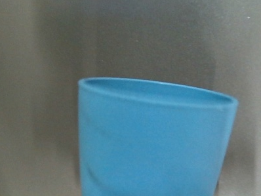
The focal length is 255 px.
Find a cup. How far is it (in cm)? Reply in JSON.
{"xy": [154, 181], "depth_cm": 13.5}
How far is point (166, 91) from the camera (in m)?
0.16
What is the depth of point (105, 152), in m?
0.14
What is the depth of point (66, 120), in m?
0.17
